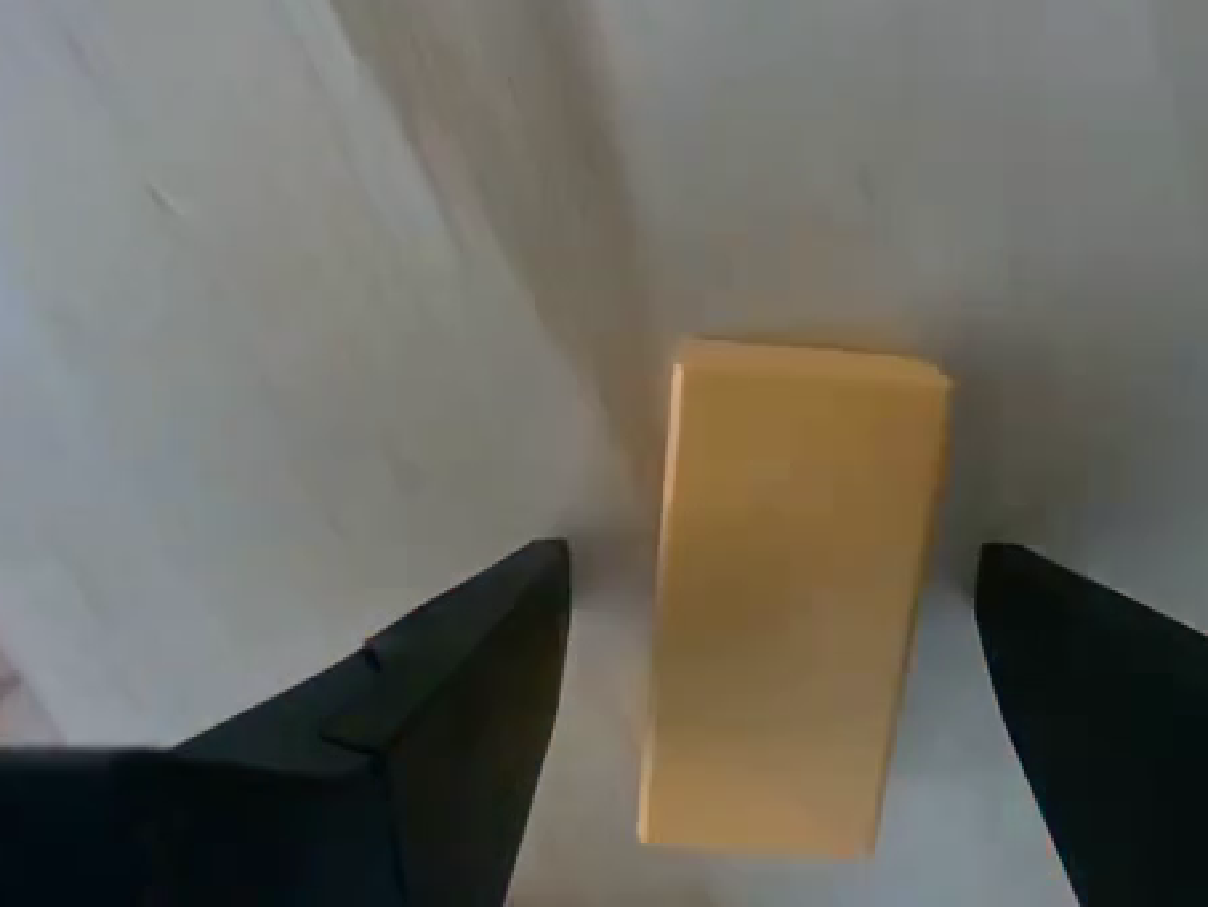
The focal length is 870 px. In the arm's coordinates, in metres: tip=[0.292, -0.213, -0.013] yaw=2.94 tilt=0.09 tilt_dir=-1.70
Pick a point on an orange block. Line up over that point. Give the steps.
Orange block: pixel (807, 426)
Going straight down, the gripper lands at: (791, 586)
Gap right in the picture ≈ 0.000 m
Gap up in the picture ≈ 0.025 m
Picture right, in the arm's axes = (cos(yaw), sin(yaw)) = (cos(2.94), sin(2.94)) = (-0.980, 0.200)
Picture up, in the arm's axes = (-sin(yaw), cos(yaw)) = (-0.200, -0.980)
Move = gap right × picture right + gap up × picture up = 0.000 × (-0.980, 0.200) + 0.025 × (-0.200, -0.980) = (-0.005, -0.025) m
Target = tip + move = (0.292, -0.213) + (-0.005, -0.025) = (0.287, -0.238) m
Length of the move = √((-0.005)² + (-0.025)²) = 0.025 m
Lined up to begin with (within 0.02 m)? 0.025 ≥ 0.02, so no
